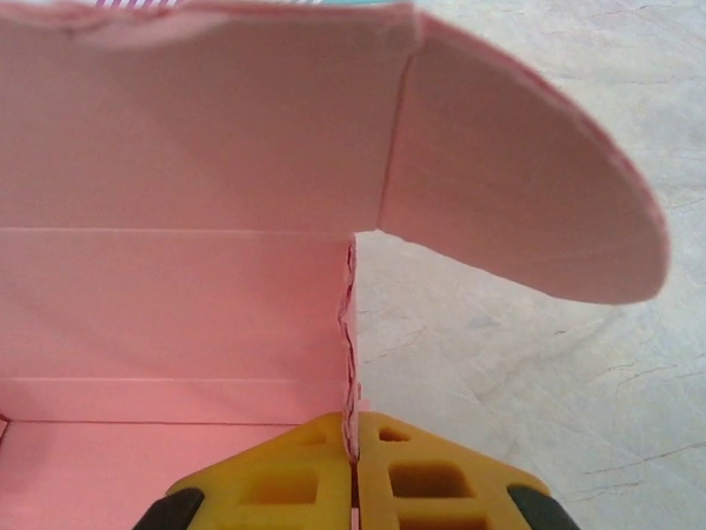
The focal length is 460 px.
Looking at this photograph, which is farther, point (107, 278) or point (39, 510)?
point (39, 510)

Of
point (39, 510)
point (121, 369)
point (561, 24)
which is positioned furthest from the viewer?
point (561, 24)

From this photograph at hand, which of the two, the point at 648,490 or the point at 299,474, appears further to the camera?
the point at 648,490

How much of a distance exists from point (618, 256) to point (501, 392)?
0.132 meters

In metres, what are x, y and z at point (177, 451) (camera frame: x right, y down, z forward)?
(-0.069, 0.073, 0.179)

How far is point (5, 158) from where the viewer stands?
0.243 feet

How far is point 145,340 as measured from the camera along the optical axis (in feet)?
0.424

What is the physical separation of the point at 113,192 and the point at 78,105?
19 millimetres

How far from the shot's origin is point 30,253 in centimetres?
9.8

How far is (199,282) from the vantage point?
10.5 cm

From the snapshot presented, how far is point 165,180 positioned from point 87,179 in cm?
1.4

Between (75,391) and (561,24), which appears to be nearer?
(75,391)

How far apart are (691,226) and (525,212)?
0.217 metres

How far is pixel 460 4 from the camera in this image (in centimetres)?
33.4

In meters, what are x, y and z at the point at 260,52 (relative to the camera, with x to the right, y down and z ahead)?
(-0.011, -0.026, 0.056)

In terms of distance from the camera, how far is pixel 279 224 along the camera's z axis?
0.286ft

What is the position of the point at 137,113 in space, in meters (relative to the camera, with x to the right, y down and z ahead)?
(-0.031, -0.022, 0.065)

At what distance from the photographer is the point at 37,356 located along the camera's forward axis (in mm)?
137

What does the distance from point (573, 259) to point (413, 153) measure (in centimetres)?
3.6

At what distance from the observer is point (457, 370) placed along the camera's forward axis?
0.201 meters

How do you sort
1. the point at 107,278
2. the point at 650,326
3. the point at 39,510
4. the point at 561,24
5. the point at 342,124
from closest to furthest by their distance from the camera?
the point at 342,124
the point at 107,278
the point at 39,510
the point at 650,326
the point at 561,24

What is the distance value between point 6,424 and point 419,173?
0.201 m

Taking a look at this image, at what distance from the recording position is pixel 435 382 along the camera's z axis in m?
0.198
